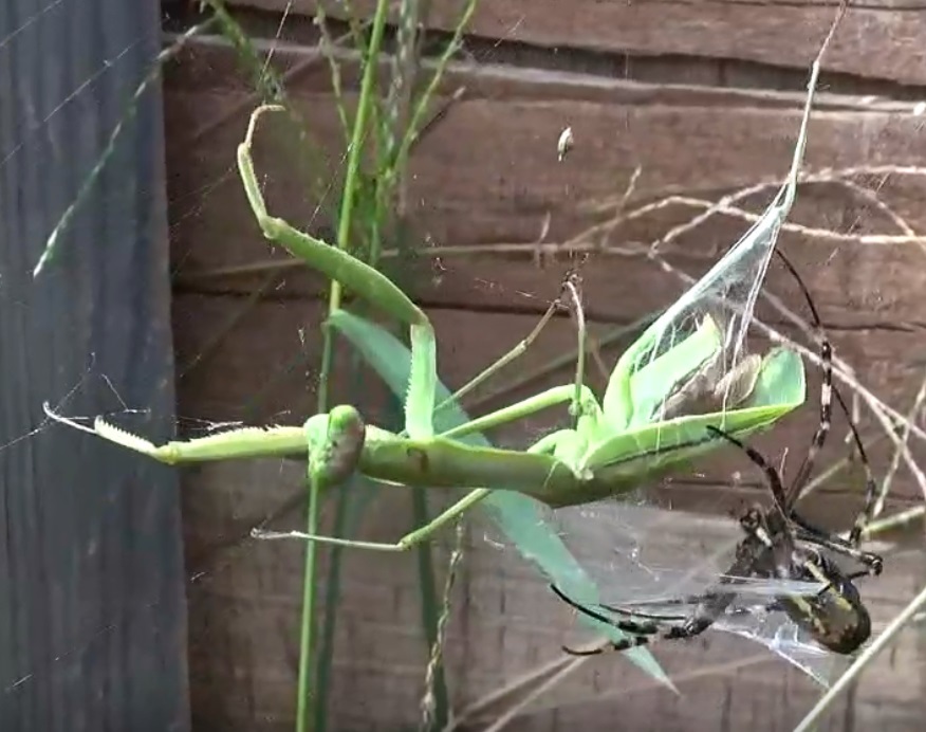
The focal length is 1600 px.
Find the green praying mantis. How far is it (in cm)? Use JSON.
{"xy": [549, 463], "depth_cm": 17.4}
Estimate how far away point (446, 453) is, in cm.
17.0
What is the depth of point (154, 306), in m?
0.205
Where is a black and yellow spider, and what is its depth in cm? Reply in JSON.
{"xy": [776, 551], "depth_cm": 19.9}
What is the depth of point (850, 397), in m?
0.213
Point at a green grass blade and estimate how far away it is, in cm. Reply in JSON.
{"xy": [499, 504], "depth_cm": 19.4}
